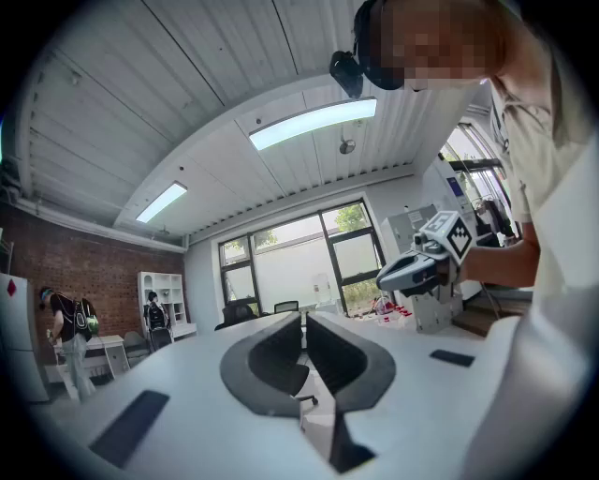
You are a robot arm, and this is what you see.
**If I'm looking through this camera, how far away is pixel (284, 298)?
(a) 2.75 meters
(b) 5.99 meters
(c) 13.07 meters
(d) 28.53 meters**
(a)

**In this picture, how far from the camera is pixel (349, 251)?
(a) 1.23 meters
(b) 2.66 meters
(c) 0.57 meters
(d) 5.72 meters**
(b)

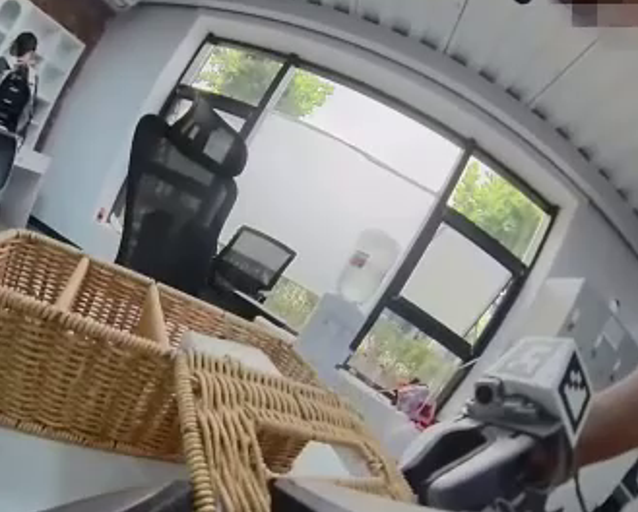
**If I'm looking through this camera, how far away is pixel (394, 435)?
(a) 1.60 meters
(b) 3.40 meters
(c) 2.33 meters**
(a)

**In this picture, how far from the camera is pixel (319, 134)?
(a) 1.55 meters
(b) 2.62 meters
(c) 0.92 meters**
(b)

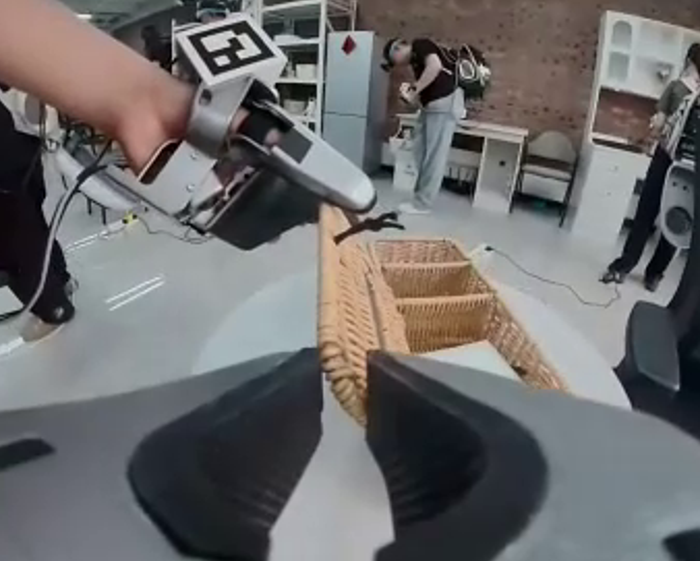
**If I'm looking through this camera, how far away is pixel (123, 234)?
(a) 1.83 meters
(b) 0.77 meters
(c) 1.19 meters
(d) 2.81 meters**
(a)

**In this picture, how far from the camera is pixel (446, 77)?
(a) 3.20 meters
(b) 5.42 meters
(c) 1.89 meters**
(c)

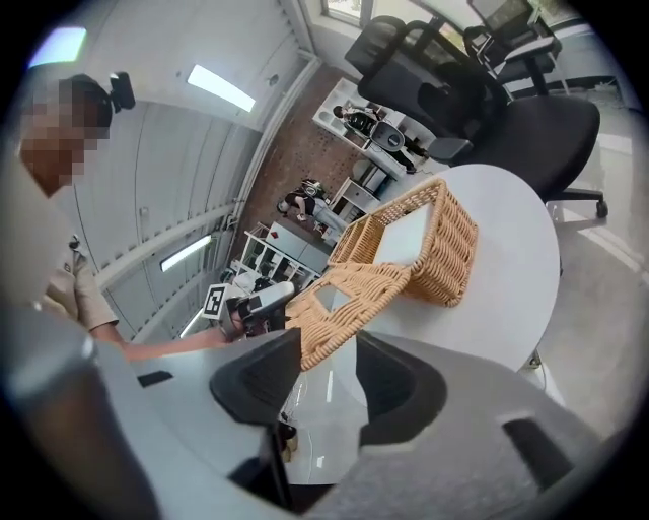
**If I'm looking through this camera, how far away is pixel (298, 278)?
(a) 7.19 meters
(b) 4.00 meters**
(b)

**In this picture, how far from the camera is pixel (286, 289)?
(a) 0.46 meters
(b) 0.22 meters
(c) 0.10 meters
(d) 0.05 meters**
(b)

